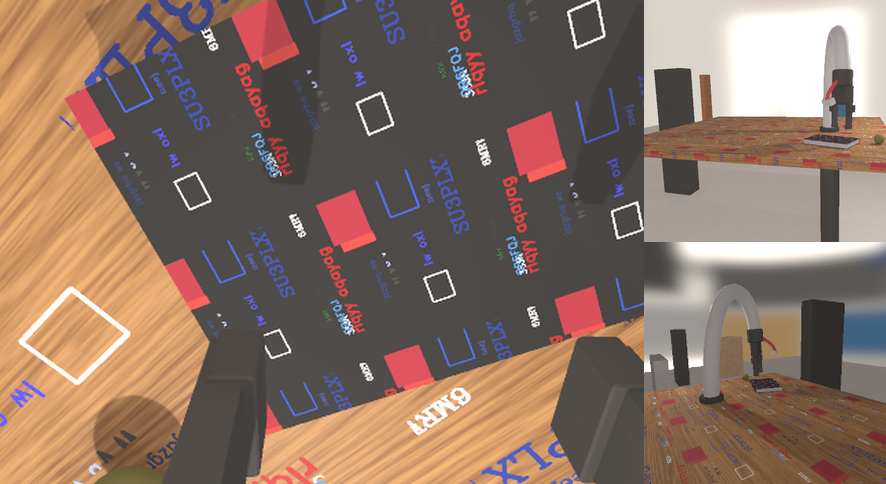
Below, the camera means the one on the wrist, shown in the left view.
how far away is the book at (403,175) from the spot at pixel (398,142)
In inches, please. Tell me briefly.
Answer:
About 0.3 inches.
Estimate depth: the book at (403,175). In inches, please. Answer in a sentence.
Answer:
The camera is 5.2 inches from the book at (403,175).
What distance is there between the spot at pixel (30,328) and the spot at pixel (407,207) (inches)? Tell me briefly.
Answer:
About 5.3 inches.
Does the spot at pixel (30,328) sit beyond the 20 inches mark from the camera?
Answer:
No
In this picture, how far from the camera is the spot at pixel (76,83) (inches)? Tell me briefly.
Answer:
About 5.6 inches.
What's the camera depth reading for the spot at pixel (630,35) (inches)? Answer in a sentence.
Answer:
The spot at pixel (630,35) sits about 4.6 inches away.
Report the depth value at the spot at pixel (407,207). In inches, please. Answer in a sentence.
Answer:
The depth is 5.3 inches.
